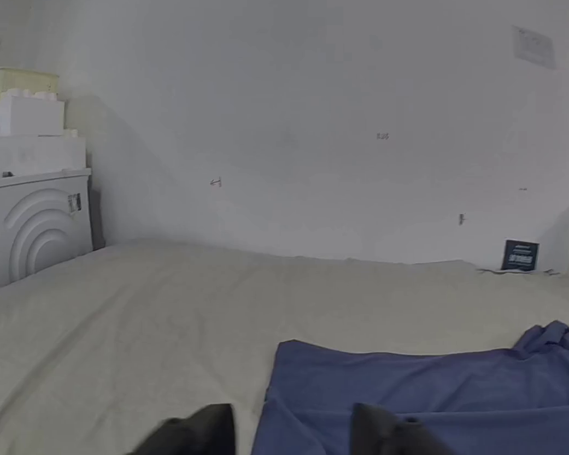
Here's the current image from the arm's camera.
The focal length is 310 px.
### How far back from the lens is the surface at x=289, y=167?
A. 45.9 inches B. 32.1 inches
A. 45.9 inches

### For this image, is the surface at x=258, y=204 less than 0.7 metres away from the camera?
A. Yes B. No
B. No

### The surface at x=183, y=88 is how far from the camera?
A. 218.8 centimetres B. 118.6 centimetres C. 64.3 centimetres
B. 118.6 centimetres

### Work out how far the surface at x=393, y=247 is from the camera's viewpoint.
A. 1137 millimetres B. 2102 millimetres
A. 1137 millimetres

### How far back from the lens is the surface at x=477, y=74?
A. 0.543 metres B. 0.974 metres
B. 0.974 metres

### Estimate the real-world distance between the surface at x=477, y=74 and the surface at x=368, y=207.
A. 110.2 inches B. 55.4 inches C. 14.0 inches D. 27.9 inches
D. 27.9 inches

